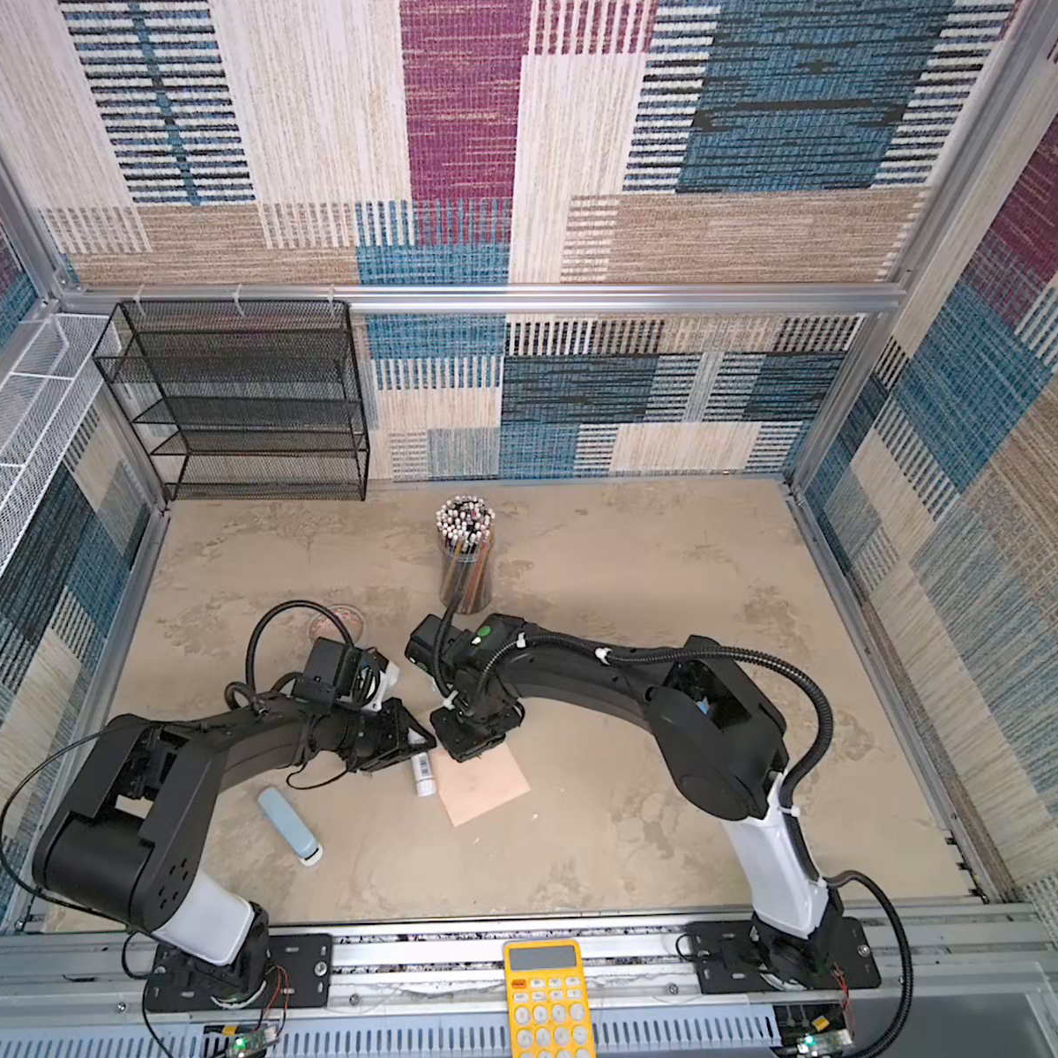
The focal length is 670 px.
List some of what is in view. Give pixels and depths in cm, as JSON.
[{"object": "pink paper envelope", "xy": [474, 786], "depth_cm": 87.7}, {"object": "white glue stick", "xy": [422, 769], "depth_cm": 86.2}, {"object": "pencil holder cup with pencils", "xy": [464, 522], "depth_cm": 92.2}, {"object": "black wire mesh shelf", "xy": [227, 399], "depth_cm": 111.4}, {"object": "white wire mesh basket", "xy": [59, 367], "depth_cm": 91.1}, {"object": "clear tape roll", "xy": [333, 629], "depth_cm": 88.3}]
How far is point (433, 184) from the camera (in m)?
0.85
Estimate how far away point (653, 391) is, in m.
1.13
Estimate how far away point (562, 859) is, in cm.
82.3
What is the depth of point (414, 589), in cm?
108.6
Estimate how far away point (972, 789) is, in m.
0.87
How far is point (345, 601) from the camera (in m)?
1.06
